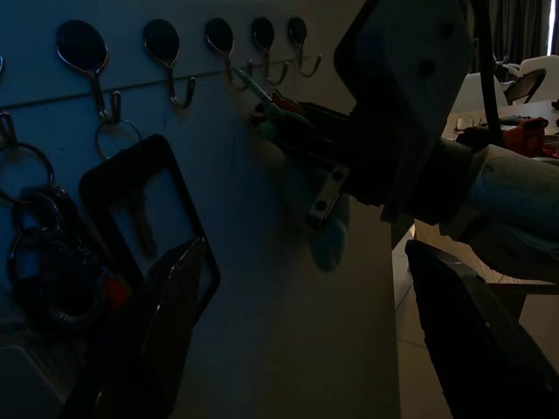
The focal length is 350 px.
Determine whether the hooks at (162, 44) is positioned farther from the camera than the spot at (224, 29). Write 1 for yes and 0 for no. 0
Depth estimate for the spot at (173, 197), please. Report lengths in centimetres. 18.9 centimetres
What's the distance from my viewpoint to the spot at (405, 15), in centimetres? 13.1 centimetres
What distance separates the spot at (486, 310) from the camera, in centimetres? 7.2 centimetres
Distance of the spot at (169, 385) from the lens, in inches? 3.0 inches
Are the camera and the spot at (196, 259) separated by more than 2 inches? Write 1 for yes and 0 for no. 1
